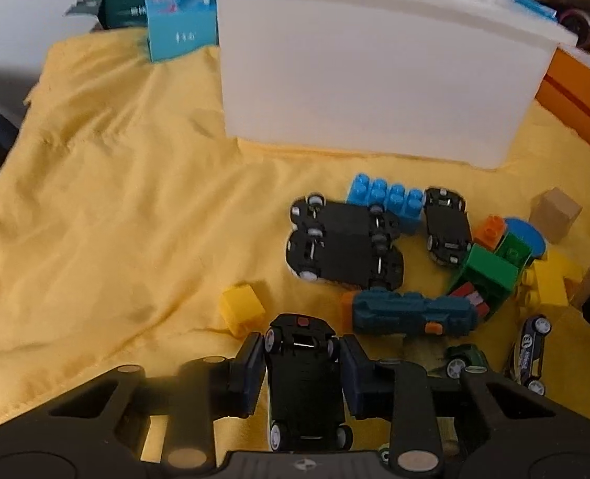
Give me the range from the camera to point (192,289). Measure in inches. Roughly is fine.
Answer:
8 in
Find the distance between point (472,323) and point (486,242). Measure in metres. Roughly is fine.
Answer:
0.08 m
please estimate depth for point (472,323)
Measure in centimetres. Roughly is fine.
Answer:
17 cm
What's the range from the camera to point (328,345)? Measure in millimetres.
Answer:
145 mm
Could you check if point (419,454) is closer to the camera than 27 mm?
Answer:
No
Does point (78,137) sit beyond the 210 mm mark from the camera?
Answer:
Yes
